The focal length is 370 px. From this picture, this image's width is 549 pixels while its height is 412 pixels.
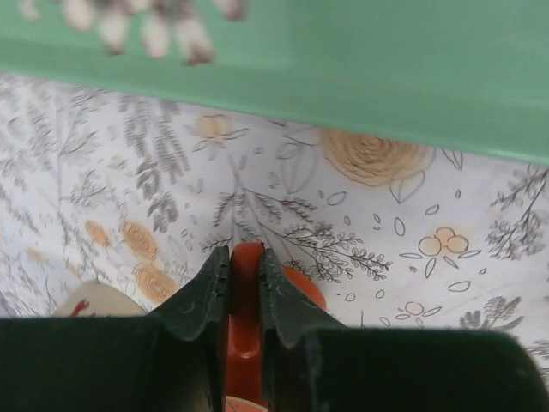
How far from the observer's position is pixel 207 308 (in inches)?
3.33

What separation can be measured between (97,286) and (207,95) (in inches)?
7.85

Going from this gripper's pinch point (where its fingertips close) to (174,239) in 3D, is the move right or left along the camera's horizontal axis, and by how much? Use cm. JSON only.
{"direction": "left", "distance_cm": 4.7}

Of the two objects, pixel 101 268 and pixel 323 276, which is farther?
pixel 101 268

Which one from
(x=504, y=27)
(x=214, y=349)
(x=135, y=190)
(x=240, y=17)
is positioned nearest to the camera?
(x=214, y=349)

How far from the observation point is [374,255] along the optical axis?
0.548 ft

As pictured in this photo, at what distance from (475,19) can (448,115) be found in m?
0.03

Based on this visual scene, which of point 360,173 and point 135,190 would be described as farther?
point 135,190

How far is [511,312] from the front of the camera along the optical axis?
15.6 cm

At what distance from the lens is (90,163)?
210mm

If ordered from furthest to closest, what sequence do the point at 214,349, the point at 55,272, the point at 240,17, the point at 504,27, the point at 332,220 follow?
the point at 55,272 → the point at 332,220 → the point at 240,17 → the point at 504,27 → the point at 214,349

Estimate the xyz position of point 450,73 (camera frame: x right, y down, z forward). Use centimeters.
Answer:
(5.3, -4.0, 11.6)

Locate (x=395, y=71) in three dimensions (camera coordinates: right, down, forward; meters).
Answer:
(0.038, -0.043, 0.121)

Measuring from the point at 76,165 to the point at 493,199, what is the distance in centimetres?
21.4

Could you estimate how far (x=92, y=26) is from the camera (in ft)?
0.51

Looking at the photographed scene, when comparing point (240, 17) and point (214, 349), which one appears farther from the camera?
point (240, 17)

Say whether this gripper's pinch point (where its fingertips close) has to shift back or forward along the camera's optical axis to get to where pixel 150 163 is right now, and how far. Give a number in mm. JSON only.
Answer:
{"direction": "forward", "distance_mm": 42}

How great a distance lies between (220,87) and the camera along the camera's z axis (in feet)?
0.49

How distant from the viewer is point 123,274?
0.26m

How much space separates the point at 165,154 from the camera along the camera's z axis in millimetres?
183

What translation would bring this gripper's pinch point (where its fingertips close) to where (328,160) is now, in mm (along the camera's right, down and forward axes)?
(34, -39, 3)

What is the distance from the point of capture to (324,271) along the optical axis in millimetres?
184

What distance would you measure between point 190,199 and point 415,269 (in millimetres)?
114

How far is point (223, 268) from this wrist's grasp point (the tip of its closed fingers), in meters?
0.03

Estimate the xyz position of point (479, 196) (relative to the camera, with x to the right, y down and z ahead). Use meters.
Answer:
(0.073, -0.003, 0.136)

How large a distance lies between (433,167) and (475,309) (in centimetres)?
6.9

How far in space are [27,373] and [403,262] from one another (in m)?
0.15
